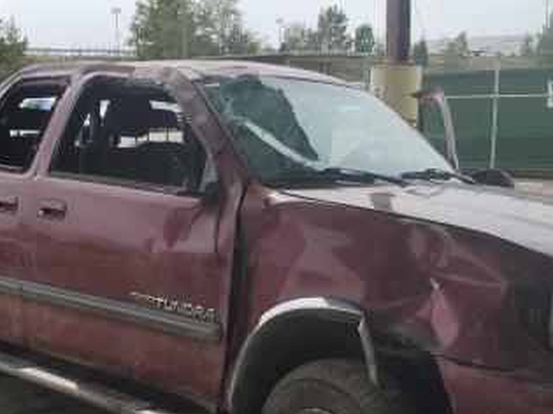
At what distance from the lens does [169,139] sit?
388 centimetres

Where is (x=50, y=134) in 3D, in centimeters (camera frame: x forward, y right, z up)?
(412, -105, 33)

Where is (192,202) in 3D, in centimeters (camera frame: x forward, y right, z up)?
(339, -32, 2)

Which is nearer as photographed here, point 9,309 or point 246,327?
point 246,327

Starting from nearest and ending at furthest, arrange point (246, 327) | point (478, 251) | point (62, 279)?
point (478, 251) < point (246, 327) < point (62, 279)

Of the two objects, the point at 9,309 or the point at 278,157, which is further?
the point at 9,309

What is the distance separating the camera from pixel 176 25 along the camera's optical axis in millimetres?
52278

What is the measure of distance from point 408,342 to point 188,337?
0.99 metres

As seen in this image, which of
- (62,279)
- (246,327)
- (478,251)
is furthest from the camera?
(62,279)

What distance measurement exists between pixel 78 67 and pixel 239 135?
1164 mm

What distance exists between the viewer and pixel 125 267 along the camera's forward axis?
3567 mm

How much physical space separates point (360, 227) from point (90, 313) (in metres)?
1.43

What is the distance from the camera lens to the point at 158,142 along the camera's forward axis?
150 inches

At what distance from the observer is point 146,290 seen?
11.4 ft

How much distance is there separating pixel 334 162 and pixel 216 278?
0.76 meters

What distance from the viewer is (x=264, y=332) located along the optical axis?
3.05 metres

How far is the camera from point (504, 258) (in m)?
2.60

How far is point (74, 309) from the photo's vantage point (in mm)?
3834

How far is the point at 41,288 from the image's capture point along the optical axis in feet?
13.1

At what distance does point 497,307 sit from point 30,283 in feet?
7.57

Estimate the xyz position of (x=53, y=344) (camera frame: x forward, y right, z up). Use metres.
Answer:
(4.02, -1.03, -0.63)

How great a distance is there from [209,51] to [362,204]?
50.0m
